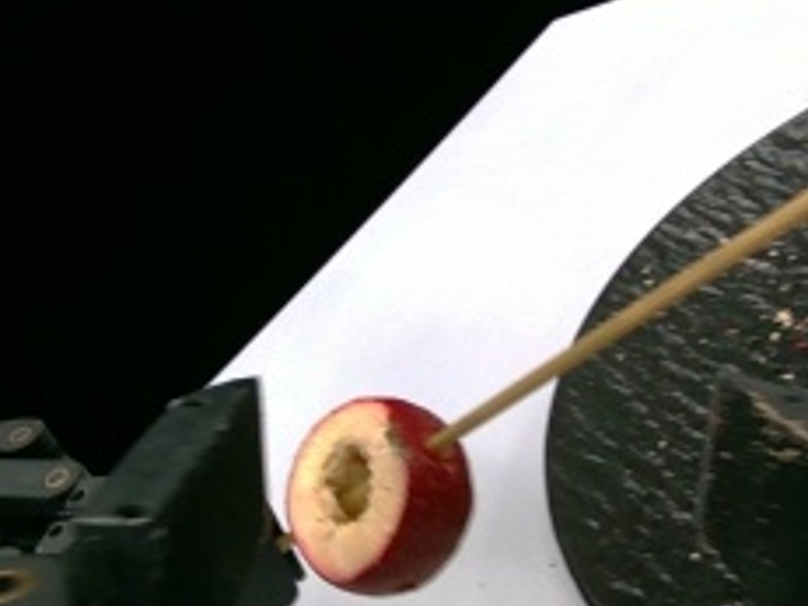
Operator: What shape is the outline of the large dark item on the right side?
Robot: Its visible edge is curved, like part of a circle.
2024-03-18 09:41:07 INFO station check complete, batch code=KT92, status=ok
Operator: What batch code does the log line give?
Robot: KT92
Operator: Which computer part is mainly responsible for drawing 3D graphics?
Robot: The graphics card, or GPU.
Operator: Compared to 12 millimeters, is the skewered fruit at x=379, y=495 wider?
Robot: yes
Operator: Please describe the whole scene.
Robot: A red fruit that looks like an apple, with a cut face and a hollow in its middle, has a thin wooden stick poked into it. It is near a dark gripper finger, over a white surface with a dark, textured round item on the right. The upper left of the picture is black.
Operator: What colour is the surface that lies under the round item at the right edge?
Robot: The surface is white.
